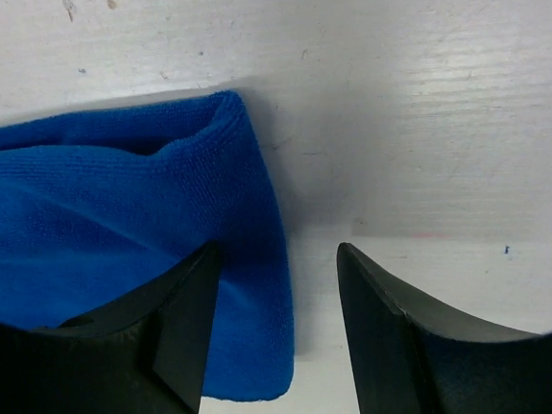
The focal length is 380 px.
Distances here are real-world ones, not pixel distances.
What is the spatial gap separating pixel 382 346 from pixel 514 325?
0.13 metres

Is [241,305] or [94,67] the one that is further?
[241,305]

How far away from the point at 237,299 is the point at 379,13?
0.12 meters

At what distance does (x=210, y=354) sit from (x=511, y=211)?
14.9 centimetres

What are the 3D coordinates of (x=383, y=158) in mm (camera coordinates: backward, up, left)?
(-138, 18, -40)

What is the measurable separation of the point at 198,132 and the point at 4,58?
0.08m

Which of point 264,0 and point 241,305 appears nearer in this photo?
point 264,0

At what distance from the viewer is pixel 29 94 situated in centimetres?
14.3

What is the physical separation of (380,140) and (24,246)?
0.15m

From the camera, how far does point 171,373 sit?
0.279 ft

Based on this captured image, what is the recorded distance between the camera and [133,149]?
0.464 feet

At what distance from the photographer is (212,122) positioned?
0.419 ft

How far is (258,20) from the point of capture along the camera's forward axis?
0.387 ft

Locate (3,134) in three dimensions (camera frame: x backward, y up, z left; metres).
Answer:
(-0.148, 0.028, 0.107)

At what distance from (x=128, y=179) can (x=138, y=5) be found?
56mm

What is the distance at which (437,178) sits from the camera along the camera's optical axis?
0.14 meters

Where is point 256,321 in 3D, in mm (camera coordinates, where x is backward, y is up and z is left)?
(-166, -50, 8)

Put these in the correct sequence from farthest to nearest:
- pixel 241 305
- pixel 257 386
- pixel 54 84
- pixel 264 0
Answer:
pixel 257 386, pixel 241 305, pixel 54 84, pixel 264 0

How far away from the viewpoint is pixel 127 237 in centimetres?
15.3

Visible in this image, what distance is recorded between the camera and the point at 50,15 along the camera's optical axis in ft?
0.41

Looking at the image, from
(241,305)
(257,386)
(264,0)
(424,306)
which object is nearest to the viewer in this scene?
(424,306)

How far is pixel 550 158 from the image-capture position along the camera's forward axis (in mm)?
130

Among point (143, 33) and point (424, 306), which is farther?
point (143, 33)
